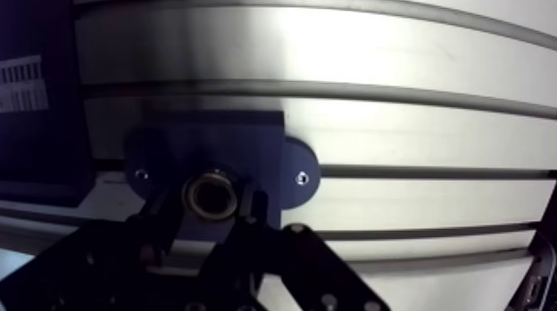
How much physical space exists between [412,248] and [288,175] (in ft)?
0.385

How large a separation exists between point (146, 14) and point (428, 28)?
0.509 ft

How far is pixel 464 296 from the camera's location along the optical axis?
0.246 meters

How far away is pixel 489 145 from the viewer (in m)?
0.199

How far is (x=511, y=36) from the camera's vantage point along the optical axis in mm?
171

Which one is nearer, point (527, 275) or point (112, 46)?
point (112, 46)

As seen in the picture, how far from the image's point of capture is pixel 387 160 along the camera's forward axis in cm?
20.3

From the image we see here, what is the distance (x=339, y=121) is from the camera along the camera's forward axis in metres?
0.193

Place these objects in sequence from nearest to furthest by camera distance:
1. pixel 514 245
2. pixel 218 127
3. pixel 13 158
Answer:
pixel 218 127
pixel 13 158
pixel 514 245

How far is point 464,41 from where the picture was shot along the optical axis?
0.560ft

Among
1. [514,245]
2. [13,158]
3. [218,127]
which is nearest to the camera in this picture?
[218,127]

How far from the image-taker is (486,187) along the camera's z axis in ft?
0.699

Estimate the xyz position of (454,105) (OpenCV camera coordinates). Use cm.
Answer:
(11.0, -3.2, 19.2)

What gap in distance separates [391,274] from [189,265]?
0.487 feet

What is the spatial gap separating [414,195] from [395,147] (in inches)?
1.57

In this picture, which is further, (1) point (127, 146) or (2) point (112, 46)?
(1) point (127, 146)

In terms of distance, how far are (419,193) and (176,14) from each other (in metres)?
0.186

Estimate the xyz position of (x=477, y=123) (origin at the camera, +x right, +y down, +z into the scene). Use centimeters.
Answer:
(12.8, -2.1, 19.3)

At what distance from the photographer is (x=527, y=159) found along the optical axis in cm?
20.4

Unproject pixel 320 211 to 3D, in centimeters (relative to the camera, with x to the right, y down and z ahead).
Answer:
(2.7, 3.6, 21.8)

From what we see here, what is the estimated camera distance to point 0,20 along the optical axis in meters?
0.152

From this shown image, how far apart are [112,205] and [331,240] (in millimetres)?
155

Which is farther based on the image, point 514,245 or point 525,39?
point 514,245
